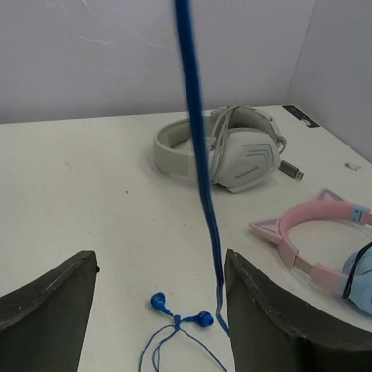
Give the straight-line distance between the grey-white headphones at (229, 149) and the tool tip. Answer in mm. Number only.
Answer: 438
